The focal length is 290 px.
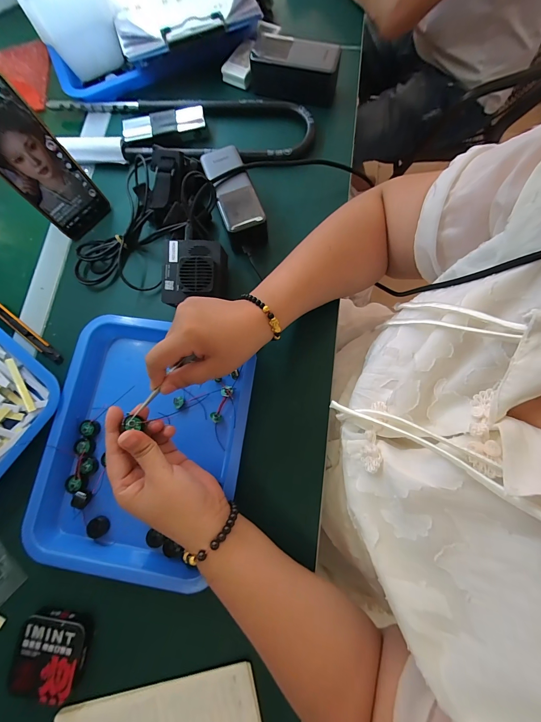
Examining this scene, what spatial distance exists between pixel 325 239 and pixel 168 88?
427mm

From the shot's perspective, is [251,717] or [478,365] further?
[251,717]

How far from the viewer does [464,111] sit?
70.5cm

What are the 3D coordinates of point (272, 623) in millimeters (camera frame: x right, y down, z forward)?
(2, 231, 258)

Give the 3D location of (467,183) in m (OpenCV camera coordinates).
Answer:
(0.169, -0.152, 0.254)

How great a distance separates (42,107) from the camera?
0.52 m

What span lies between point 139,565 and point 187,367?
22.5 centimetres

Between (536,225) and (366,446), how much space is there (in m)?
0.20

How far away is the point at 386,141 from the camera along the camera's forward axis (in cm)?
79.5

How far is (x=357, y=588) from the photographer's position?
395mm

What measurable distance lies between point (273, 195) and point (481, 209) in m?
0.27

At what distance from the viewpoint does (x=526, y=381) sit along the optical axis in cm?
18.3

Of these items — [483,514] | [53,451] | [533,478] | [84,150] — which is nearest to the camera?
[533,478]

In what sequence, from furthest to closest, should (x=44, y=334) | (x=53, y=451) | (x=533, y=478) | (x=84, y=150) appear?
1. (x=84, y=150)
2. (x=44, y=334)
3. (x=53, y=451)
4. (x=533, y=478)

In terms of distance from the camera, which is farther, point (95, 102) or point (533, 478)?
point (95, 102)

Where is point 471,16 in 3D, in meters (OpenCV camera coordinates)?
(0.413, -0.706, 0.610)

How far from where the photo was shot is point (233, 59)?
0.49 metres

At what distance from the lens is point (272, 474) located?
34.2 centimetres

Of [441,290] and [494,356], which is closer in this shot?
[494,356]

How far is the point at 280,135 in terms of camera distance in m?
0.48

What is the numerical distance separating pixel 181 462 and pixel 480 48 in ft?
3.63

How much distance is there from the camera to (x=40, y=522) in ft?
1.05

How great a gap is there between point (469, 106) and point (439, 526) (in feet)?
3.04
